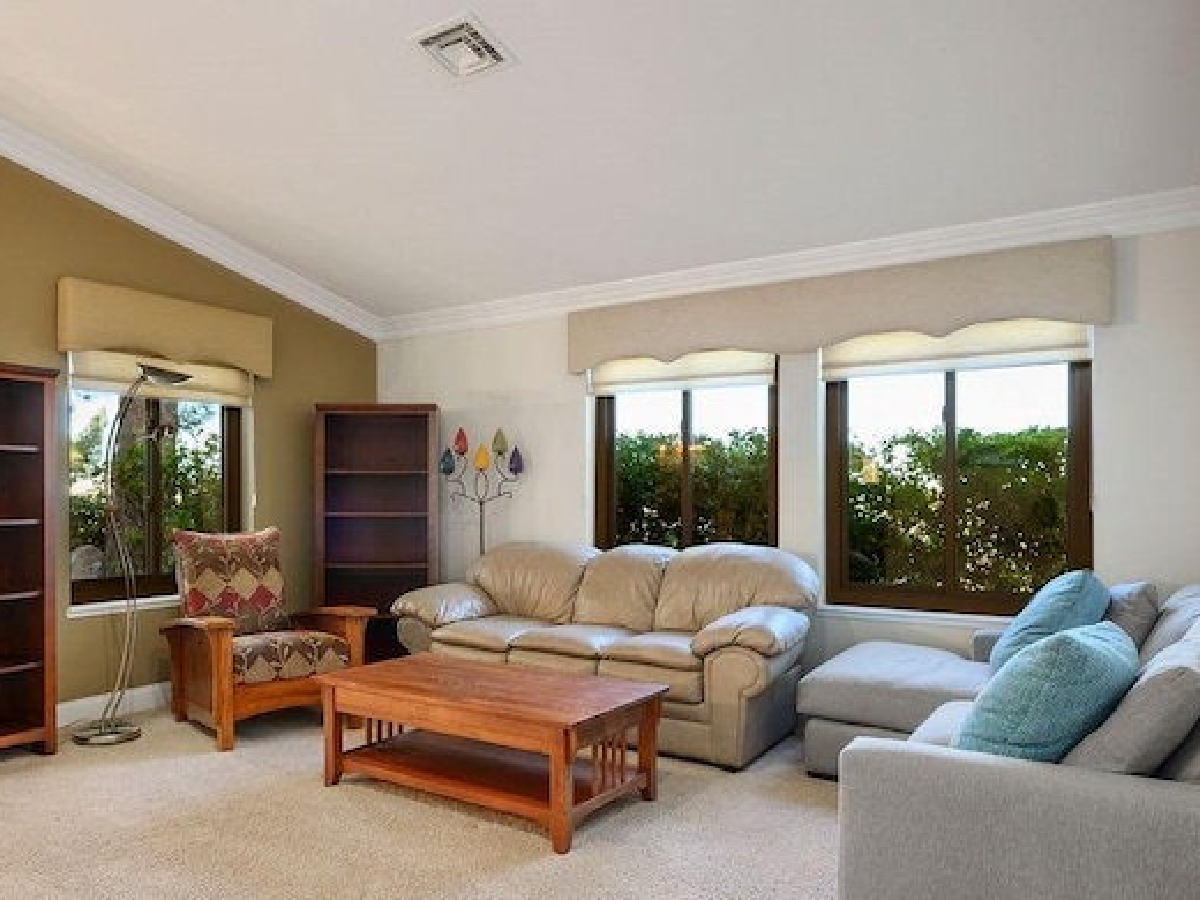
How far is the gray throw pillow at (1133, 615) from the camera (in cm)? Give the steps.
Opposite edges: (1140, 581), (1140, 648)
Actual size: about 24.8 cm
Apparent size = 648 - 581 = 67 px
Focal length: about 900 px
Distance = focal length * actual size / apparent size = 900 * 24.8 / 67 = 333.1 cm
